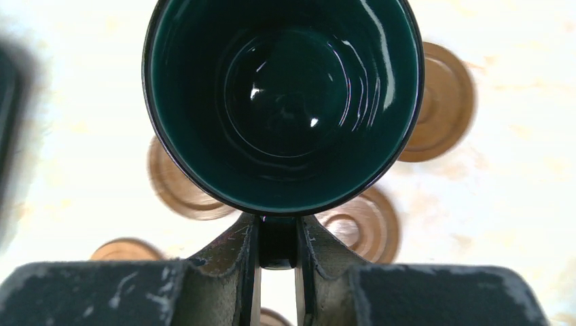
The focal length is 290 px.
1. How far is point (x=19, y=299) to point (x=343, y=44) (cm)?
13.4
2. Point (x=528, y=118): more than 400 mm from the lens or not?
No
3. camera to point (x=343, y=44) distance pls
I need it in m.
0.132
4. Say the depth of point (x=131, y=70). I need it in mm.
290
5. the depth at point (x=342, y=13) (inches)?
4.7
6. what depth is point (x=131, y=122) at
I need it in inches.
11.6
